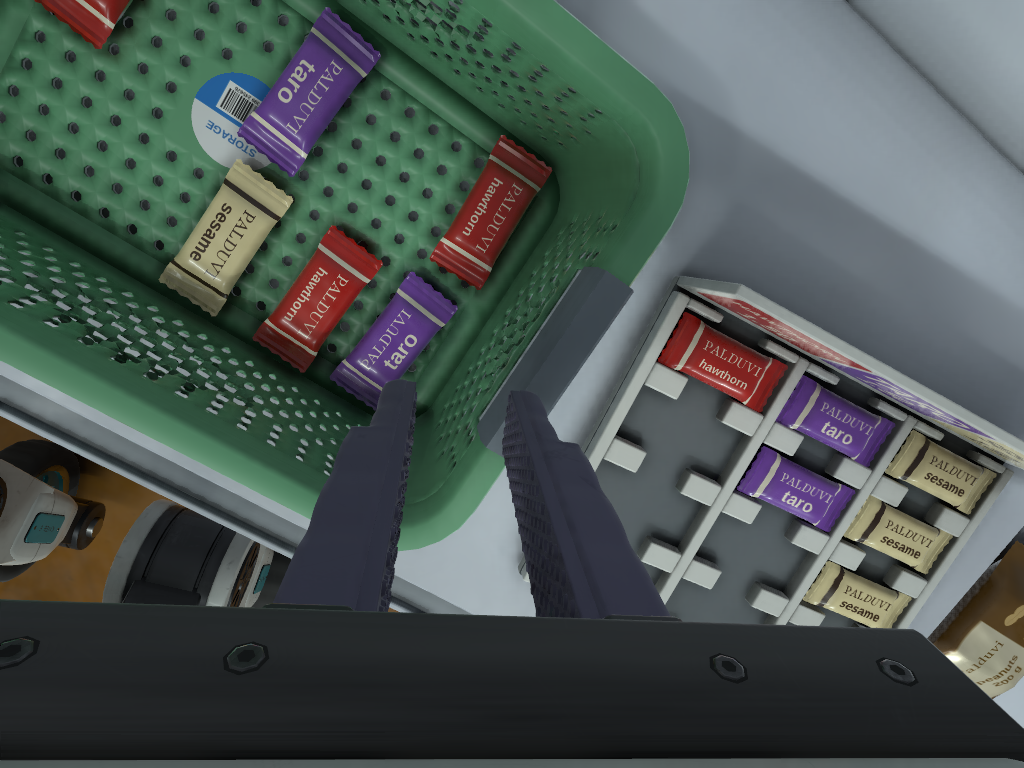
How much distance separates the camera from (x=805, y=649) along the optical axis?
7.8cm

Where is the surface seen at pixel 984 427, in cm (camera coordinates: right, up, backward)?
(21.3, -2.0, -25.7)

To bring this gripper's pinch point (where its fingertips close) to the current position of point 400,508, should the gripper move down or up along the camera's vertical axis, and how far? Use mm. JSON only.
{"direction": "down", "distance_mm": 18}

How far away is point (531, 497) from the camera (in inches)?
5.79

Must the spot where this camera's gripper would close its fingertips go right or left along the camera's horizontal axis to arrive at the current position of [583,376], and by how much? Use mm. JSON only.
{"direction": "right", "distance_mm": 56}

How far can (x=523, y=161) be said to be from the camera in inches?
10.27

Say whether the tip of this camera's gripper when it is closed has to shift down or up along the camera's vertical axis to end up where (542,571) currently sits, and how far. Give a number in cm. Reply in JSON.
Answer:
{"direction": "down", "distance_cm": 3.0}

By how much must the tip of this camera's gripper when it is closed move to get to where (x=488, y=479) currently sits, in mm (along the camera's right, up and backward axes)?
(9, -28, -29)

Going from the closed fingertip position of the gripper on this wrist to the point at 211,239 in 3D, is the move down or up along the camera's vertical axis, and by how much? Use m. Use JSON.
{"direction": "up", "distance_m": 0.075}

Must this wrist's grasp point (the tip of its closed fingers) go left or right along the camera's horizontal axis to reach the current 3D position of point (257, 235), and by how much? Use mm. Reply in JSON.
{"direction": "left", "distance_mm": 94}

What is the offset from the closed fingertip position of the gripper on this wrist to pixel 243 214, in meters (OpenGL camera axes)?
(-0.098, 0.085, -0.040)

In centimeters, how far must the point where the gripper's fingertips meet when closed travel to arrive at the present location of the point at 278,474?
8.0

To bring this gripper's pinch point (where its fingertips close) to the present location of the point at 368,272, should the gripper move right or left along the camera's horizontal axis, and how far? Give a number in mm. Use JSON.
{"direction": "left", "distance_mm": 48}

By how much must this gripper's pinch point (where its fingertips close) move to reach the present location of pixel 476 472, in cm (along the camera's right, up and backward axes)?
(0.4, -2.5, -2.8)

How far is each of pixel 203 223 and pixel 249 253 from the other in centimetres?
2.2

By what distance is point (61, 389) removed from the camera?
8.19 inches

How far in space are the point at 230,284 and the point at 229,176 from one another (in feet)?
0.153

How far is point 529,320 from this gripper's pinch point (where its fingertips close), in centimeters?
6.9

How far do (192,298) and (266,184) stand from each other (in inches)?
2.45

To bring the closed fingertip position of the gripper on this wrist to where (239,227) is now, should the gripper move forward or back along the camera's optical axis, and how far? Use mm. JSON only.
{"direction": "forward", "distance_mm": 41}
